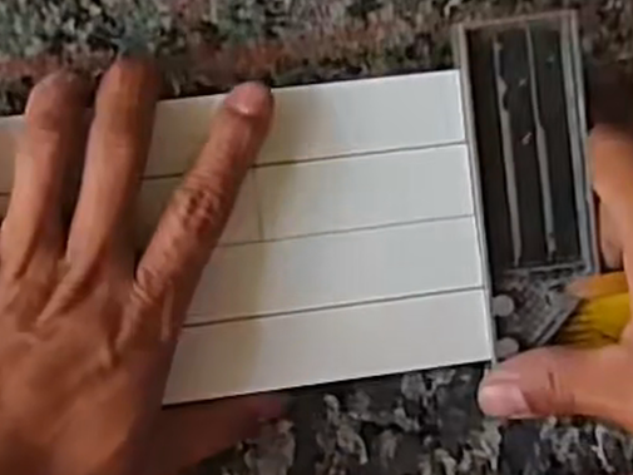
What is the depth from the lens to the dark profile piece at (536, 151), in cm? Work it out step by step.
Edge pixels: (514, 17), (551, 276)
True span across the view ≈ 8.9 cm
Span in pixels = sqrt((551 - 514)^2 + (276 - 17)^2) = 262 px
Focal length ≈ 960 px
Depth = focal length * true span / span in pixels = 960 * 8.9 / 262 = 32.6 cm
